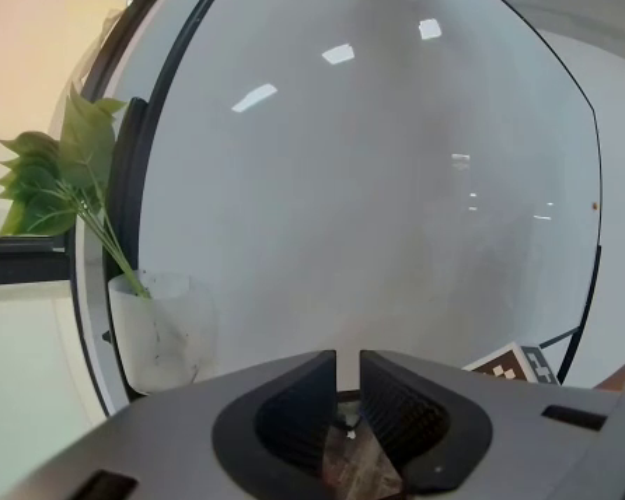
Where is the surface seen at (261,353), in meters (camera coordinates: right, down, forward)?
(-0.061, 0.117, 0.229)

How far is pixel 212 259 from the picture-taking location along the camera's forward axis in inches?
8.28

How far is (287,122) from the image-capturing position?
7.89 inches

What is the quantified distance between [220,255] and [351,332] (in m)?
0.167

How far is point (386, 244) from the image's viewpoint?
0.755 ft

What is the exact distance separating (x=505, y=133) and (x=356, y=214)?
30.8 centimetres

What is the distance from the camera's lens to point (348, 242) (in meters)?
0.224

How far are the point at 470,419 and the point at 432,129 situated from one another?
0.956 feet

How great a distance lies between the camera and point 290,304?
22.6 cm

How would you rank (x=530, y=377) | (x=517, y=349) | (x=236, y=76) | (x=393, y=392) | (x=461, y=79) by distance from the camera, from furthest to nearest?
(x=461, y=79)
(x=236, y=76)
(x=517, y=349)
(x=530, y=377)
(x=393, y=392)

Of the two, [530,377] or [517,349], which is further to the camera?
[517,349]

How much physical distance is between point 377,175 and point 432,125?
0.110m

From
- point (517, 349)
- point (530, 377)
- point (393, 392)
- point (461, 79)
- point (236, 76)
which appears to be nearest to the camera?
point (393, 392)

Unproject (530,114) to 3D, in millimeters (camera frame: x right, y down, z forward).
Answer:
(415, -277, 235)

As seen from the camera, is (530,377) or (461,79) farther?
(461,79)

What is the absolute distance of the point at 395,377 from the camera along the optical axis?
0.237ft

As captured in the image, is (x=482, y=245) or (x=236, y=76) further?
(x=482, y=245)

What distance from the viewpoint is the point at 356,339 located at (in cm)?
24.1

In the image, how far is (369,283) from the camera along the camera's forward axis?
0.766ft

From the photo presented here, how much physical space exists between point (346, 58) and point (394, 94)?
7.2cm

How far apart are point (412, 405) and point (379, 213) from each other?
0.638 ft

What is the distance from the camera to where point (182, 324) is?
18.5cm

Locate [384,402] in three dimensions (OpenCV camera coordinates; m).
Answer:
(0.030, 0.070, 0.080)
